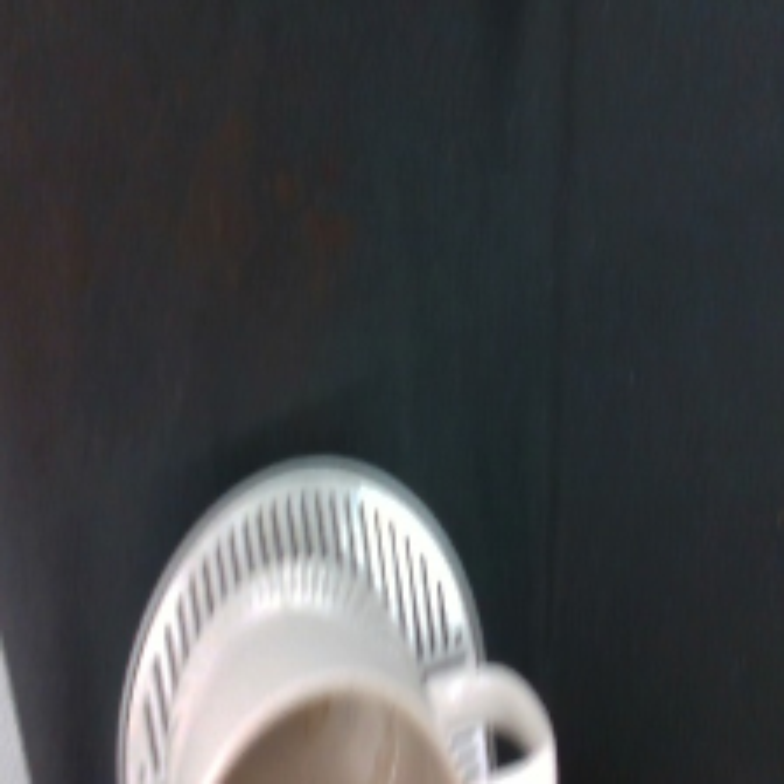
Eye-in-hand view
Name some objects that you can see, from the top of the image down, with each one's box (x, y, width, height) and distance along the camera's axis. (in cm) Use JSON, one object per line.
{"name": "white saucer", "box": [119, 458, 371, 326], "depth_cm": 34.8}
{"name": "white mug", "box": [164, 570, 392, 214], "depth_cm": 26.9}

